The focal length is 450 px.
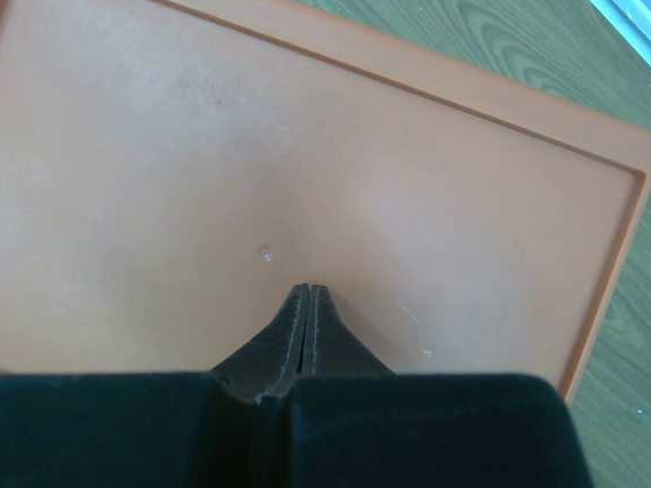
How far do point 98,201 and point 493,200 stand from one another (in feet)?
0.42

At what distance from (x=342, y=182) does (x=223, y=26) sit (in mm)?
62

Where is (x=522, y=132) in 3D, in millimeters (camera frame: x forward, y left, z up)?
(141, -63, 36)

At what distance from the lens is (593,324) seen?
14.8 centimetres

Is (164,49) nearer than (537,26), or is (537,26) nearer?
(164,49)

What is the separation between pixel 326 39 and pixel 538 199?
84 mm

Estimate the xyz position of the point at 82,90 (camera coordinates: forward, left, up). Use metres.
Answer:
(0.143, 0.078, 0.049)

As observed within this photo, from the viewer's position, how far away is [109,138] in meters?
0.14

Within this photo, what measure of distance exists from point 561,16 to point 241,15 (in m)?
0.24

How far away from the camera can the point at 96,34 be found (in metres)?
0.14

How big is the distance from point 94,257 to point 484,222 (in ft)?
0.42

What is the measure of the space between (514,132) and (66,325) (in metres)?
0.16

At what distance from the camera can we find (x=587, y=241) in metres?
0.14

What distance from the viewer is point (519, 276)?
0.480 feet

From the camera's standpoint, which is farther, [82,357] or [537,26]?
[537,26]

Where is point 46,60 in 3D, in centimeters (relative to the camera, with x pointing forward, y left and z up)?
(14.3, 9.0, 5.9)

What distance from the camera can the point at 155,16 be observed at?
0.459 feet

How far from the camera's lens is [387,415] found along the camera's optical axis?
0.03 metres

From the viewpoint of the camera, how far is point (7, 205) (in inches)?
5.79

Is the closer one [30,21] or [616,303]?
[30,21]

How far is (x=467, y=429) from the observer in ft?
0.10
